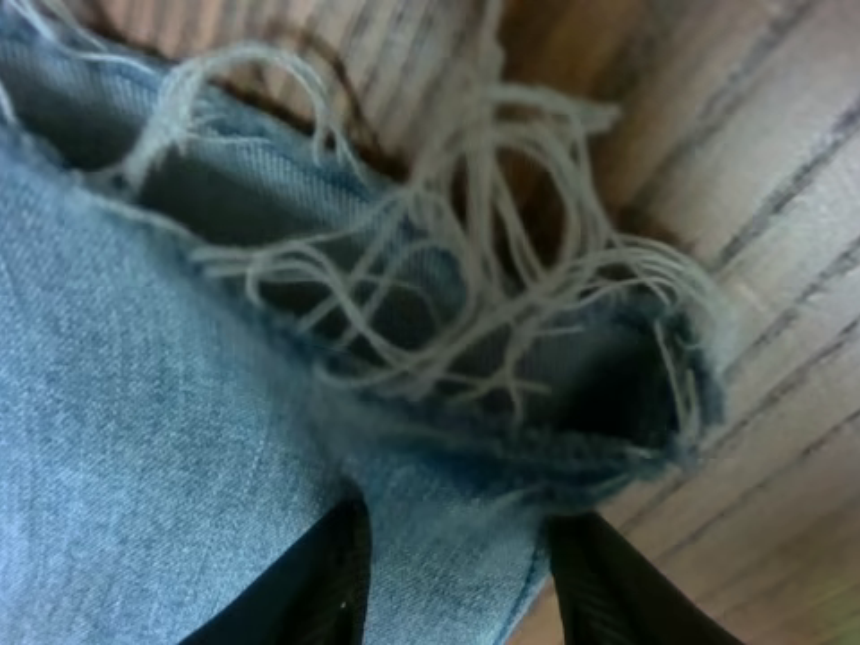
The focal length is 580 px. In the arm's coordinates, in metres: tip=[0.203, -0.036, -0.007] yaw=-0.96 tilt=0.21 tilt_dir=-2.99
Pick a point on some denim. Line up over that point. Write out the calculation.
Denim: at (129, 439)
Where the gripper would land: (459, 533)
Gap right in the image ≈ -0.053 m
Gap up in the image ≈ 0.013 m
Image right, in the arm's axes = (cos(yaw), sin(yaw)) = (cos(-0.96), sin(-0.96)) = (0.574, -0.819)
Image up, in the arm's axes = (-sin(yaw), cos(yaw)) = (0.819, 0.574)
Move = gap right × image right + gap up × image up = -0.053 × (0.574, -0.819) + 0.013 × (0.819, 0.574) = (-0.020, 0.051) m
Goal = tip + move = (0.203, -0.036) + (-0.020, 0.051) = (0.183, 0.015) m
Distance to move = √((-0.020)² + 0.051²) = 0.055 m
Already lined up (within 0.02 m)? 0.055 ≥ 0.02, so no
